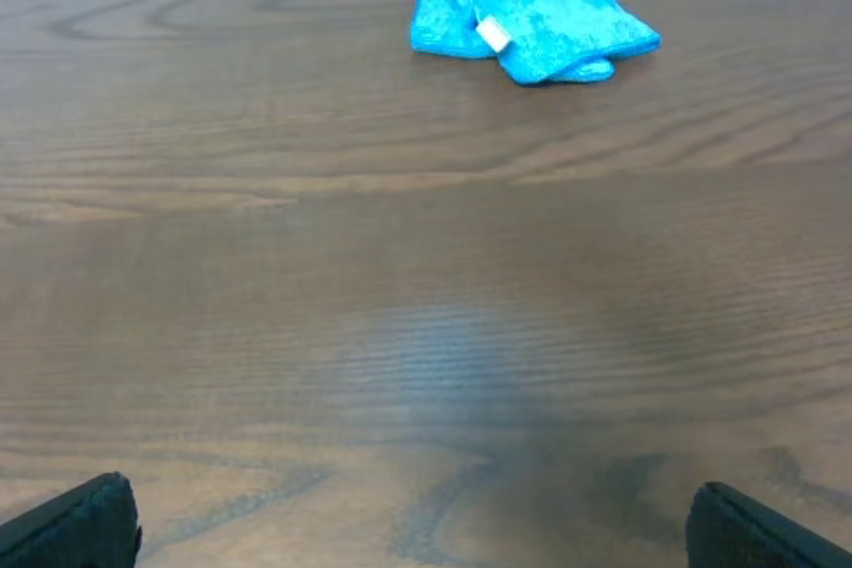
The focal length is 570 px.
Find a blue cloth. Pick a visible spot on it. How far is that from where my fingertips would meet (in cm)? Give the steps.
Where the fingertips would meet: pixel (404, 523), depth ≈ 9.5 cm
Blue cloth: pixel (570, 34), depth ≈ 38.8 cm
Ahead = object depth - fingertip depth = 38.8 - 9.5 = 29.3 cm
Right of the fingertips ≈ 11.3 cm
Down from the fingertips ≈ -22.6 cm
Straight-line distance = √(ahead² + right² + down²) = √(29.3² + 11.3² + (-22.6)²) = 38.7 cm
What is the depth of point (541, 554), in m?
0.251
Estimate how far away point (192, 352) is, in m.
0.322
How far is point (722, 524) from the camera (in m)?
0.082
